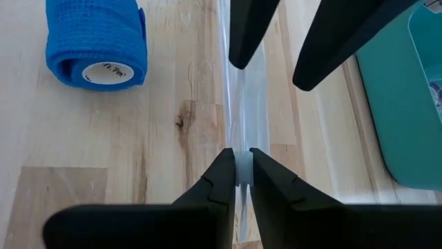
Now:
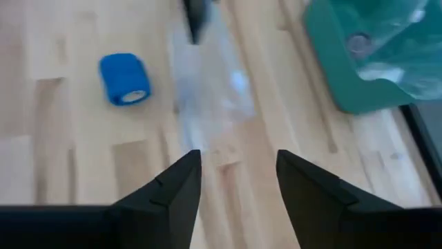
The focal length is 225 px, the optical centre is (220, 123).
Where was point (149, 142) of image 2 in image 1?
[113, 175]
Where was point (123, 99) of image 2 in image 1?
[84, 73]
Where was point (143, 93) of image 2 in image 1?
[130, 74]
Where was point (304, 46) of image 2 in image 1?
[353, 84]
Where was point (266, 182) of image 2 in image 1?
out of view
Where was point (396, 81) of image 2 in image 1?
out of view
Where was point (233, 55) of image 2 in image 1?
[275, 65]
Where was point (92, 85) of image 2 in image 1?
[24, 28]
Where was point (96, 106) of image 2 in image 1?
[17, 72]
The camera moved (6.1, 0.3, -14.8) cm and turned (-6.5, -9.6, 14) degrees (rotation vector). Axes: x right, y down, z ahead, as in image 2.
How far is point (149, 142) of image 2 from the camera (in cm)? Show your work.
In image 1: (113, 175)
Lens distortion: small
Without the rotation = (113, 175) rotated by (6.5, 9.6, -14) degrees = (169, 165)
Parallax in y = 165 − 142 = 23 px
Pixels from centre = 165 − 123 = 42 px
Depth = (focal length × move down − pixels from centre × move ahead) ÷ parallax = (225 × 0.3 − 42 × (-14.8)) ÷ 23 = (67.5 − (-621.6)) ÷ 23 = 689.1 ÷ 23 = 30.0 cm
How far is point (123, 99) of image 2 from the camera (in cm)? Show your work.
In image 1: (84, 73)
Lens distortion: small
Without the rotation = (84, 73) rotated by (6.5, 9.6, -14) degrees = (118, 79)
Parallax in y = 79 − 99 = -20 px
Pixels from centre = 79 − 123 = -44 px
Depth = (focal length × move down − pixels from centre × move ahead) ÷ parallax = (225 × 0.3 − (-44) × (-14.8)) ÷ (-20) = (67.5 − 651.2) ÷ (-20) = -583.7 ÷ (-20) = 29.2 cm
